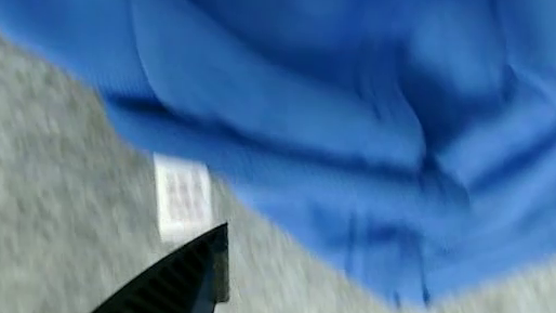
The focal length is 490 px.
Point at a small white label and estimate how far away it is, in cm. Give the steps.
Position in the image: (180, 193)
Endpoints: (157, 200), (211, 194)
Size in pixels = √((211 - 157)² + (200 - 194)²) = 54 px
Physical size ≈ 1.8 cm
Depth = focal length · physical size / size in pixels = 490 · 1.8 / 54 = 16.3 cm
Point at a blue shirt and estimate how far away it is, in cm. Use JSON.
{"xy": [340, 69], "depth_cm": 13.9}
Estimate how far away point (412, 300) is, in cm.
16.5
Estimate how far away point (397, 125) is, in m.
0.13
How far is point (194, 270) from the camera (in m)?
0.11
